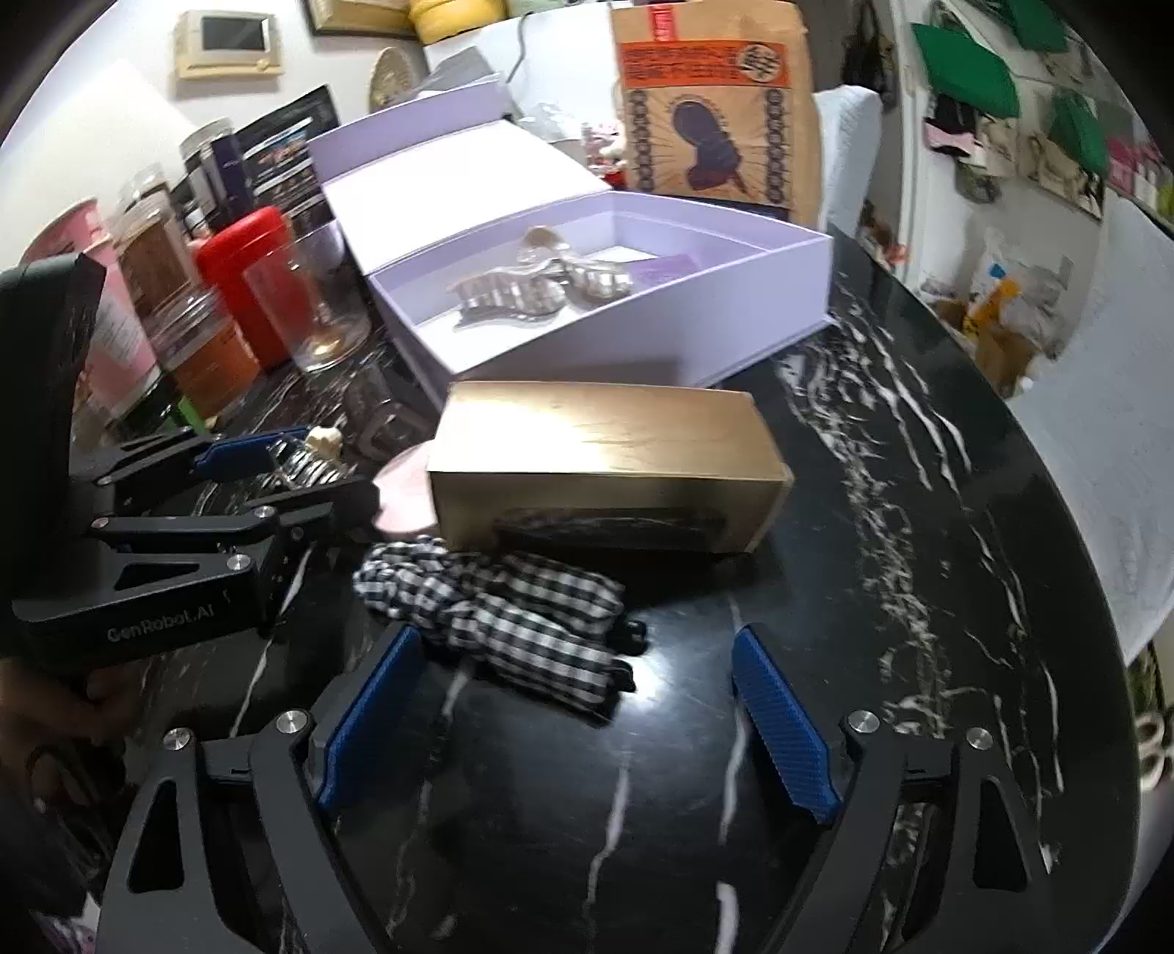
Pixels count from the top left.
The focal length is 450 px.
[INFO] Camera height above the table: 0.129 m.
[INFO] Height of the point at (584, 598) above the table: 0.019 m.
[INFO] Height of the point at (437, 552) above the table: 0.025 m.
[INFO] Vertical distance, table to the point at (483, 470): 0.055 m.
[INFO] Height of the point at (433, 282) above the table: 0.032 m.
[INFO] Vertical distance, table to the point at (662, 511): 0.029 m.
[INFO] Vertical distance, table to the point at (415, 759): 0.000 m.
